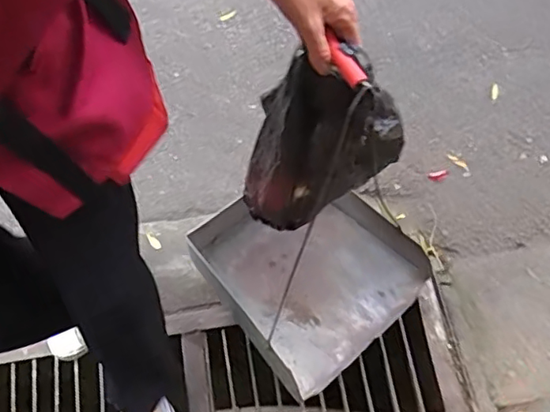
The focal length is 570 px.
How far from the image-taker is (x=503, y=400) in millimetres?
1015

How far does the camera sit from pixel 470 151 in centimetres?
130.0

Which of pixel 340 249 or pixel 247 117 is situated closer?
pixel 340 249

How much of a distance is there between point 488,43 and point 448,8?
19.4cm

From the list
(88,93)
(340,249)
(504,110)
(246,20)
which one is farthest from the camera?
(246,20)

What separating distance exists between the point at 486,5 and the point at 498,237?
30.54 inches

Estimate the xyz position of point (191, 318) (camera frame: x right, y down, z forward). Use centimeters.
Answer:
(-15.9, 21.5, 108.3)

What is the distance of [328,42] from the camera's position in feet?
1.822

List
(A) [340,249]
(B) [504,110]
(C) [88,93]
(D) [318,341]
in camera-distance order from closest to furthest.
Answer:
(C) [88,93] → (D) [318,341] → (A) [340,249] → (B) [504,110]

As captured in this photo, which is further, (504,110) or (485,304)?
(504,110)

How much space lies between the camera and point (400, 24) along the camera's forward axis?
156.9cm

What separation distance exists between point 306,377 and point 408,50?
94.6cm

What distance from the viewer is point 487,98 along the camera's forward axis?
1398 millimetres

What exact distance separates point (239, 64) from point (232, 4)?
217 mm

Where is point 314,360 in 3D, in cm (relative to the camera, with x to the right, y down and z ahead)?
(6.7, 26.3, 96.7)

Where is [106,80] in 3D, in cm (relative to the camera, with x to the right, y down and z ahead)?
(-14.9, -11.1, 50.2)

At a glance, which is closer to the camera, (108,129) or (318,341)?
(108,129)

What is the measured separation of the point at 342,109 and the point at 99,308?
0.372 m

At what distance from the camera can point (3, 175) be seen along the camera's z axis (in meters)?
0.500

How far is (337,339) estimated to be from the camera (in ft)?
3.245

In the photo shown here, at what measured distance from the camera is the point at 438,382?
1.030 m

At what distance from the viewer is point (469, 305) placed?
3.653 ft

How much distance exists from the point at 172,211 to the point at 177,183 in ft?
0.234
